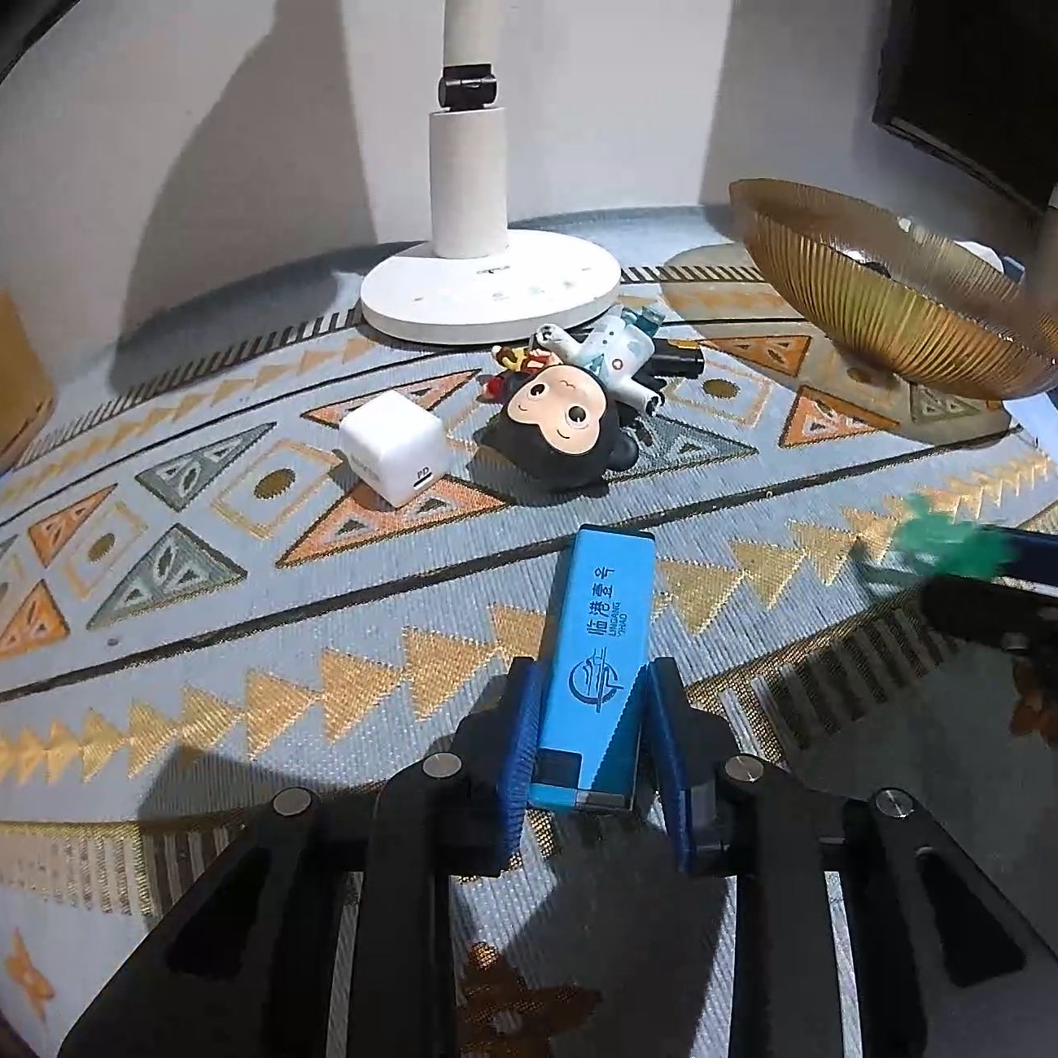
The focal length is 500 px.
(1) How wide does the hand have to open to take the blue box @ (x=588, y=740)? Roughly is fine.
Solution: About 2 cm across.
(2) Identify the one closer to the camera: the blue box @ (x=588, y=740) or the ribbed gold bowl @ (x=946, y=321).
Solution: The blue box is closest.
